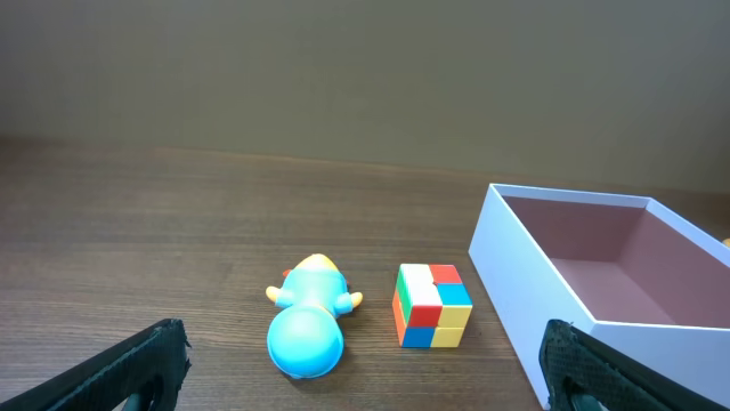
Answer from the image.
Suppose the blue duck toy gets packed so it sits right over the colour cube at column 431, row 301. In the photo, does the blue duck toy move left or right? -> right
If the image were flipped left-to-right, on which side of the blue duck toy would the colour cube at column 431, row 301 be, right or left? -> left
